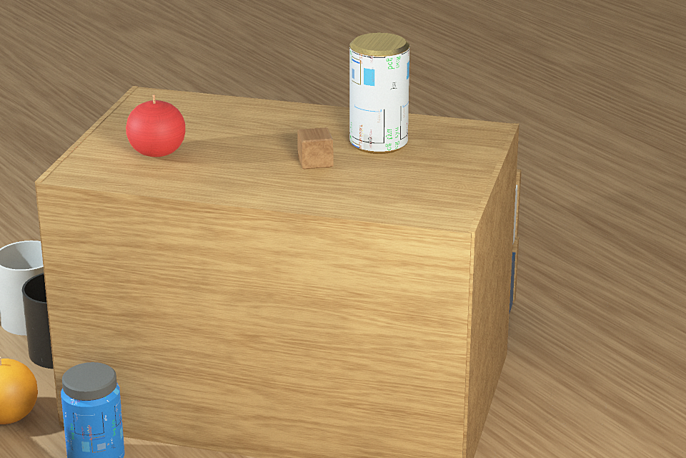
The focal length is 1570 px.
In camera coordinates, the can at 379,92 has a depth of 1.71 meters.
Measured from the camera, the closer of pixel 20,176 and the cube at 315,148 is the cube at 315,148.
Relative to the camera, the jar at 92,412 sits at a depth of 1.70 meters.
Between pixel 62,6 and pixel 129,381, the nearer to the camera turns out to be pixel 129,381.
